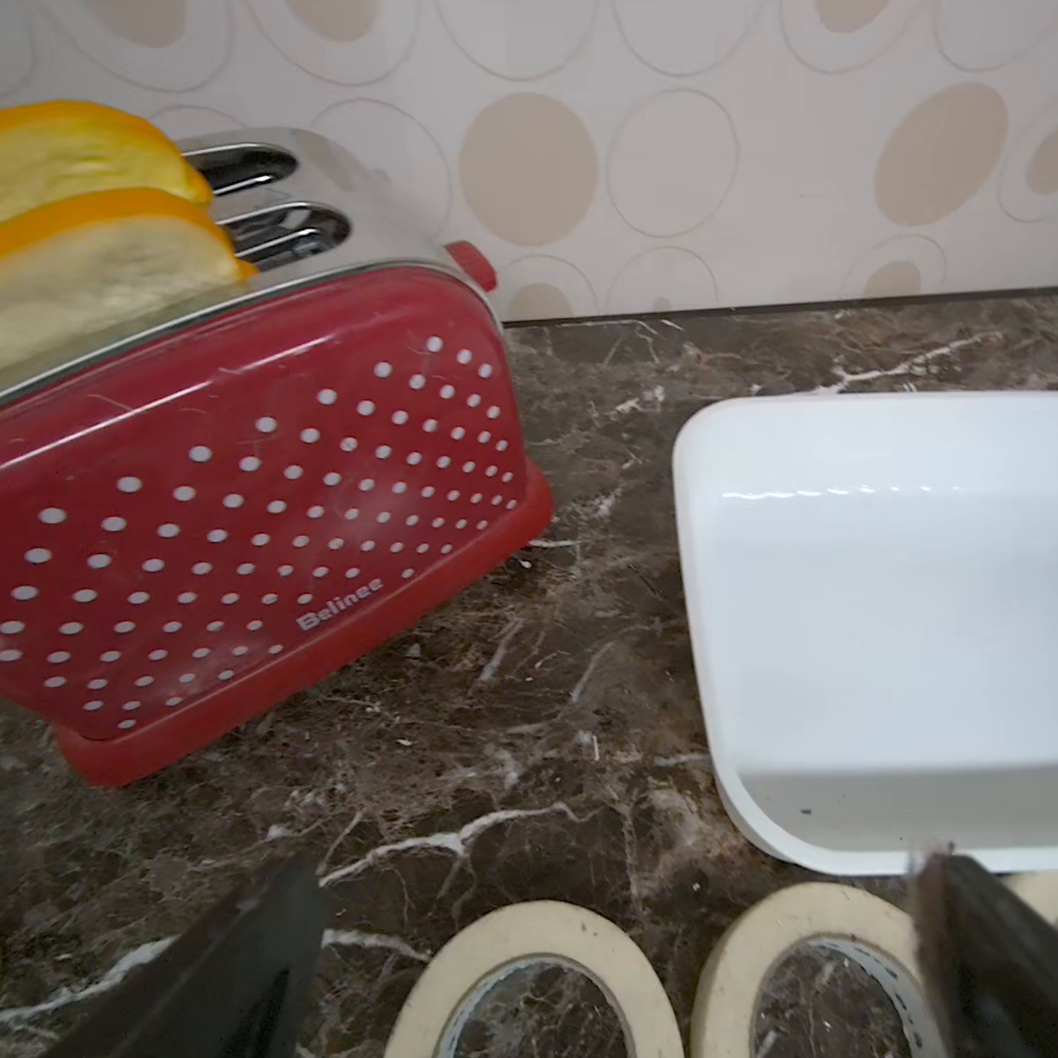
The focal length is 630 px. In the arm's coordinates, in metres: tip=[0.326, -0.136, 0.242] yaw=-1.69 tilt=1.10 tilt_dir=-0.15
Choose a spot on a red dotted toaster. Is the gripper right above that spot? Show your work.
Red dotted toaster: pixel (192, 506)
Where the gripper would land: (593, 972)
Gap right in the image ~ -0.157 m
Gap up in the image ~ 0.133 m
Image right, in the arm's axes = (cos(yaw), sin(yaw)) = (cos(-1.69), sin(-1.69)) = (-0.119, -0.993)
Image up, in the arm's axes = (-sin(yaw), cos(yaw)) = (0.993, -0.119)
Move = gap right * image right + gap up * image up = -0.157 * (-0.119, -0.993) + 0.133 * (0.993, -0.119) = (0.151, 0.140) m
Target = tip + move = (0.326, -0.136) + (0.151, 0.140) = (0.477, 0.004) m
Length of the move = sqrt(0.151**2 + 0.140**2) = 0.206 m
Lined up (within 0.02 m)? 0.206 >= 0.02, so no
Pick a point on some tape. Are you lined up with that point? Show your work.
Tape: pixel (534, 933)
Where the gripper would land: (593, 972)
Gap right in the image ~ -0.025 m
Gap up in the image ~ 0.012 m
Image right, in the arm's axes = (cos(yaw), sin(yaw)) = (cos(-1.69), sin(-1.69)) = (-0.119, -0.993)
Image up, in the arm's axes = (-sin(yaw), cos(yaw)) = (0.993, -0.119)
Move = gap right * image right + gap up * image up = -0.025 * (-0.119, -0.993) + 0.012 * (0.993, -0.119) = (0.015, 0.023) m
Target = tip + move = (0.326, -0.136) + (0.015, 0.023) = (0.341, -0.113) m
Length of the move = sqrt(0.015**2 + 0.023**2) = 0.027 m
Lined up (within 0.02 m)? 0.027 >= 0.02, so no
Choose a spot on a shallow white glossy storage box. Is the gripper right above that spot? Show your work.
Shallow white glossy storage box: pixel (1043, 650)
Where the gripper would land: (593, 972)
Gap right in the image ~ 0.268 m
Gap up in the image ~ 0.153 m
Image right, in the arm's axes = (cos(yaw), sin(yaw)) = (cos(-1.69), sin(-1.69)) = (-0.119, -0.993)
Image up, in the arm's axes = (-sin(yaw), cos(yaw)) = (0.993, -0.119)
Move = gap right * image right + gap up * image up = 0.268 * (-0.119, -0.993) + 0.153 * (0.993, -0.119) = (0.120, -0.284) m
Target = tip + move = (0.326, -0.136) + (0.120, -0.284) = (0.446, -0.420) m
Length of the move = sqrt(0.120**2 + (-0.284)**2) = 0.308 m
Lined up (within 0.02 m)? 0.308 >= 0.02, so no
